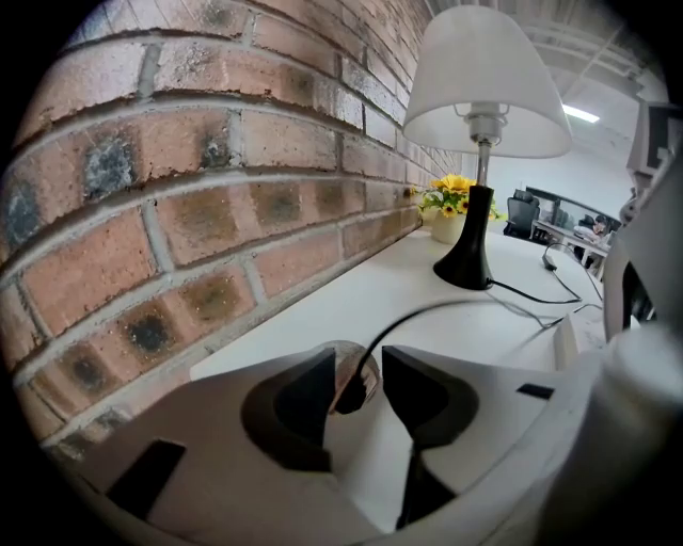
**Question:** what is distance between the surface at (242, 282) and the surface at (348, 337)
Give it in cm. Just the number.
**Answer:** 10.3

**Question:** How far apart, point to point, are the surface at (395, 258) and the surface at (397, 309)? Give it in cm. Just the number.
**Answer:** 14.0

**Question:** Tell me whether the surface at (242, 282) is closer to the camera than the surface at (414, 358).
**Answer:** no

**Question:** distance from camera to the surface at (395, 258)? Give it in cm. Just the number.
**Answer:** 28.5

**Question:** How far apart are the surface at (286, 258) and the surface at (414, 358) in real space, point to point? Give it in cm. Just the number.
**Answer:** 13.9

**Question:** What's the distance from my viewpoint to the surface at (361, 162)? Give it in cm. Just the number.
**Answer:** 20.6

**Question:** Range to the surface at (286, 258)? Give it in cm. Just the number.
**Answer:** 15.5

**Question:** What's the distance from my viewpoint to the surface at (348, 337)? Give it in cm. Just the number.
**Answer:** 13.2

